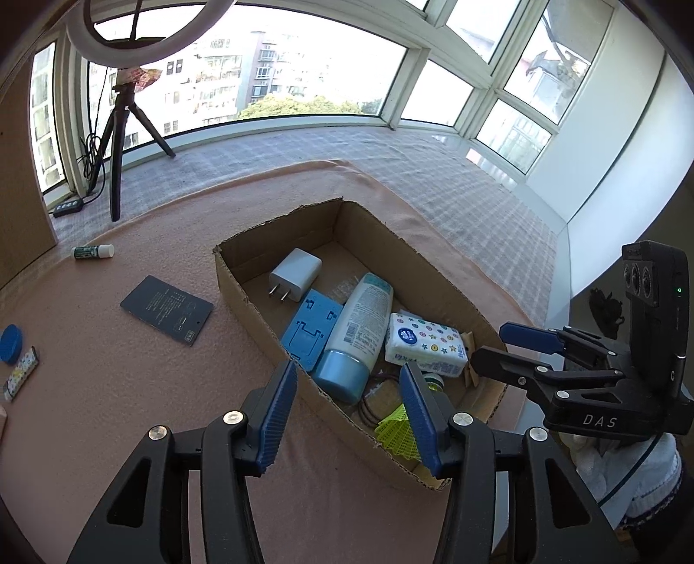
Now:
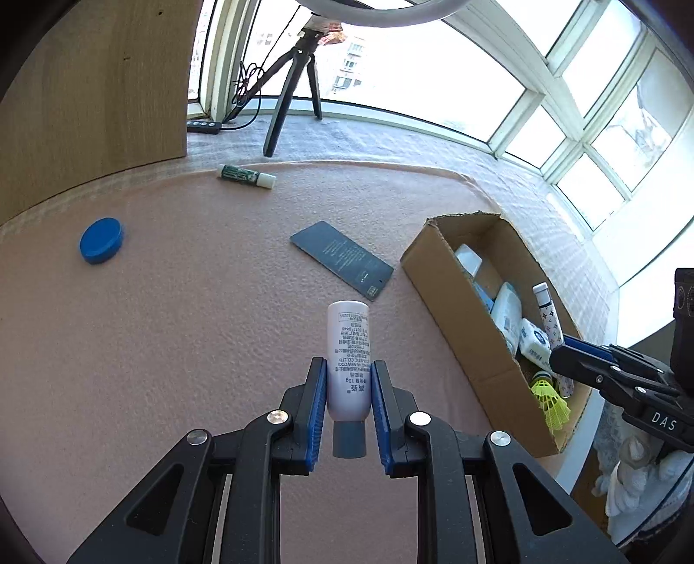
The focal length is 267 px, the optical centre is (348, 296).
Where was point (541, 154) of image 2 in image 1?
[452, 111]
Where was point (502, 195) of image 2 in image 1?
[391, 166]
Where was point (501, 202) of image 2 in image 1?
[387, 175]
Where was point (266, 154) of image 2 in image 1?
[113, 219]
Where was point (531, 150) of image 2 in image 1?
[436, 110]
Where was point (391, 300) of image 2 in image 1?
[210, 339]
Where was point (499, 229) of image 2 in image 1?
[348, 215]
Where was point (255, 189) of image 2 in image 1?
[100, 261]
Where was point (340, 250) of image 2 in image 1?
[161, 302]
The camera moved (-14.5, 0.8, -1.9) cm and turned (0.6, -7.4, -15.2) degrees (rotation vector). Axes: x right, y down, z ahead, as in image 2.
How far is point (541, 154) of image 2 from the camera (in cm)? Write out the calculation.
Same point in image 1: (452, 111)
Lens distortion: too large to triangulate
Depth by eye ≈ 99.0 cm
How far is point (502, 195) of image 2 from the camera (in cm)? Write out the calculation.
Same point in image 1: (391, 166)
Lens distortion: too large to triangulate
Depth by eye ≈ 56.4 cm
